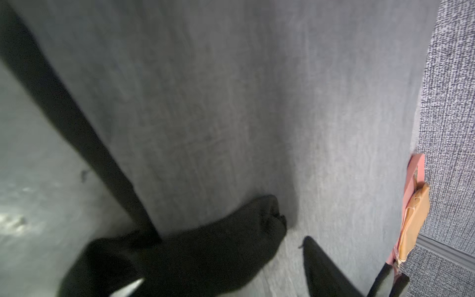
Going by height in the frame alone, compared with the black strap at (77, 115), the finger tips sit lower.
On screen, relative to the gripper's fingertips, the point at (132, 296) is lower.
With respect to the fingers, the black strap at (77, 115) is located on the left.
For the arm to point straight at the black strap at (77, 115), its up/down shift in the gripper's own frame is 7.1 cm up.
